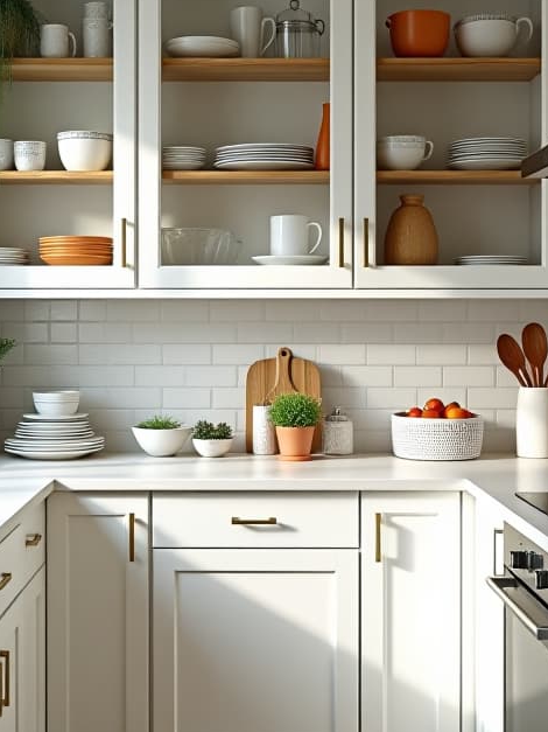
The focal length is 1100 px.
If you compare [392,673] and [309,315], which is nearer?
[392,673]

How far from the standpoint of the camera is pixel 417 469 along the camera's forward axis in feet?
10.5

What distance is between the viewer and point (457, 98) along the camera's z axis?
3521 millimetres

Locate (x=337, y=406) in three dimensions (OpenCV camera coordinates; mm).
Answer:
(209, 134, 3622)

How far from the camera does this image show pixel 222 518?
9.87 feet

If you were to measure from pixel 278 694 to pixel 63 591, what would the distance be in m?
0.65

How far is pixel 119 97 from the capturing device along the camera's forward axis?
3.24m

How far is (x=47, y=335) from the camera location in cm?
361

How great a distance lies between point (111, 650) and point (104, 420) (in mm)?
851

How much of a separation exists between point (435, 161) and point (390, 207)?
0.21m

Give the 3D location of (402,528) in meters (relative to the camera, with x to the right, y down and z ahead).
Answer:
(0.35, 0.44, 3.03)

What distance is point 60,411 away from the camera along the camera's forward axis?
3.40m

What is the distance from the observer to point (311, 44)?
336cm

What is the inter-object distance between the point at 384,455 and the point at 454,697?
2.59 ft

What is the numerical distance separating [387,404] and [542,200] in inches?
32.4

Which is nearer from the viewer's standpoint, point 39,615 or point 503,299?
point 39,615

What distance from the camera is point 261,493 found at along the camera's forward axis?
9.89 feet

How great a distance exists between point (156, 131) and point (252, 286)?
1.78 feet

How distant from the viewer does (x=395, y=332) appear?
3.63 meters

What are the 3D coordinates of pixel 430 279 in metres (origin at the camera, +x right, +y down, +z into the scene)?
(0.47, -0.26, 3.30)
